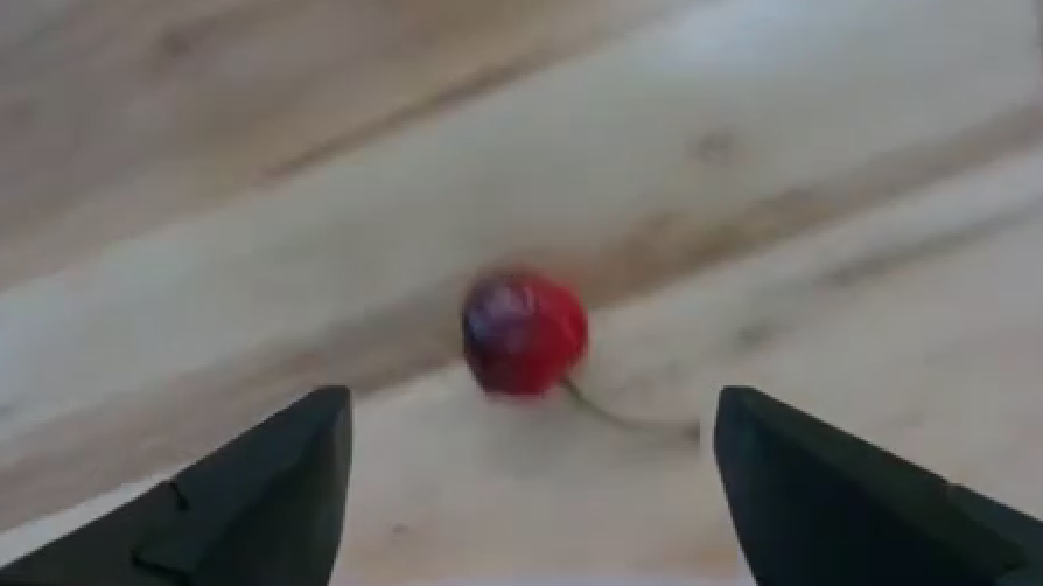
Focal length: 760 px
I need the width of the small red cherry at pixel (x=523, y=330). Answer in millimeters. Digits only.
21
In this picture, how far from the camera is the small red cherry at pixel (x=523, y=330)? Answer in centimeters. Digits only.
12.3
